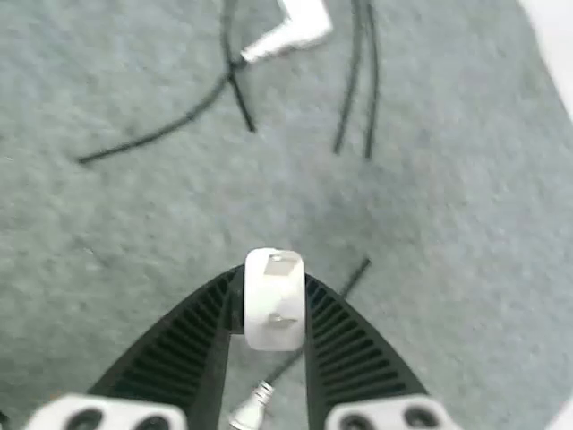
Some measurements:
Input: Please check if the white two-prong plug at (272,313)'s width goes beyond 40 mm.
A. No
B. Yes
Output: A
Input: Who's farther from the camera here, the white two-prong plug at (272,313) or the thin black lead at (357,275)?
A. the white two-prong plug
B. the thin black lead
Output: B
